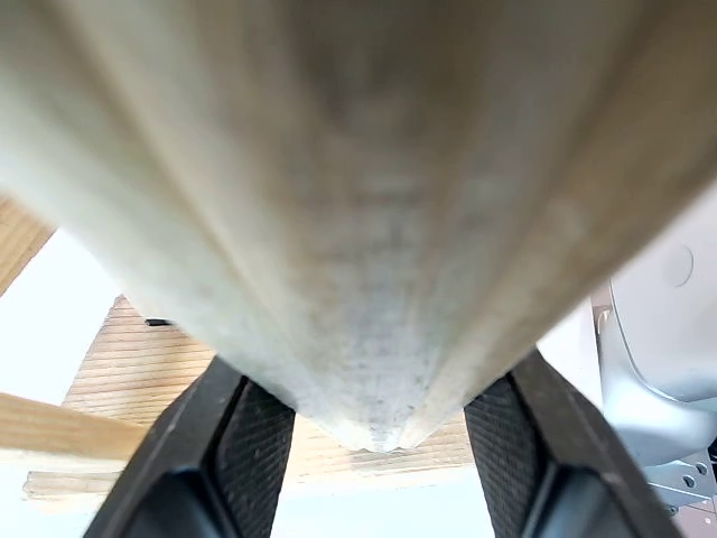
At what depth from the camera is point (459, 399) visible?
7.3 centimetres

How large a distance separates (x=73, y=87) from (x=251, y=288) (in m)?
0.03

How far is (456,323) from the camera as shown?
0.05 m

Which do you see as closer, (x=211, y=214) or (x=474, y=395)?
(x=211, y=214)

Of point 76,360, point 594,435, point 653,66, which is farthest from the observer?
point 76,360

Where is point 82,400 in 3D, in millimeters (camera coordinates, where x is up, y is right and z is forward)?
(-64, -166, 197)

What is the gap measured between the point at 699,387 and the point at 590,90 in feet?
0.81

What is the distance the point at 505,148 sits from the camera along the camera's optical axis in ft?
0.12

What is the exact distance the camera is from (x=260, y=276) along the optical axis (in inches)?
1.86

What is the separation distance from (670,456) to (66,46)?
33.9 cm

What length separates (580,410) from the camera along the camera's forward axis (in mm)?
58

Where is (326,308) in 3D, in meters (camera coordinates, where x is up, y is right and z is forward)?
(-0.003, -0.006, 0.051)

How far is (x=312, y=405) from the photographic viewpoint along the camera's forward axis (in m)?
0.07

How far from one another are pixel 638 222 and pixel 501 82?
2.5cm

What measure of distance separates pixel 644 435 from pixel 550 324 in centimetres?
25.2

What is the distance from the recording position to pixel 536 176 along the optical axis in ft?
0.12

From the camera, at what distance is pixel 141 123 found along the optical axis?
1.39 inches

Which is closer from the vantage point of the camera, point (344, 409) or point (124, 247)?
point (124, 247)

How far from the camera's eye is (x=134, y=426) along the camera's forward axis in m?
0.15

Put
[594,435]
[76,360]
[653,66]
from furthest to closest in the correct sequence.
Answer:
[76,360], [594,435], [653,66]

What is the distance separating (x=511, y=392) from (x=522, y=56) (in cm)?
5.2

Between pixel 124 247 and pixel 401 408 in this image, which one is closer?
pixel 124 247

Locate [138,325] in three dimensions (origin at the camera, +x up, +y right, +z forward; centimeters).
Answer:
(-2.3, -15.2, 22.5)
